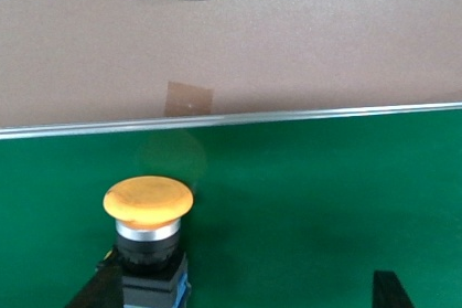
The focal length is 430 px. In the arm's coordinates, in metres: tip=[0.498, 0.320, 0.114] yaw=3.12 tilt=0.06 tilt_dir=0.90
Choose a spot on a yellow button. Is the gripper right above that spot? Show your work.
Yellow button: pixel (146, 202)
Going straight down, the gripper lands at: (260, 230)
Error right in the picture ≈ -0.049 m
Error up in the picture ≈ 0.023 m
Picture right, in the arm's axes = (cos(yaw), sin(yaw)) = (cos(3.12), sin(3.12)) = (-1.000, 0.022)
Picture up, in the arm's axes = (-sin(yaw), cos(yaw)) = (-0.022, -1.000)
Move = error right * picture right + error up * picture up = -0.049 * (-1.000, 0.022) + 0.023 * (-0.022, -1.000) = (0.048, -0.024) m
Target = tip + move = (0.498, 0.320) + (0.048, -0.024) = (0.546, 0.296) m
Distance to move = sqrt(0.048^2 + (-0.024)^2) = 0.054 m
Lined up (within 0.02 m)? 0.054 >= 0.02, so no
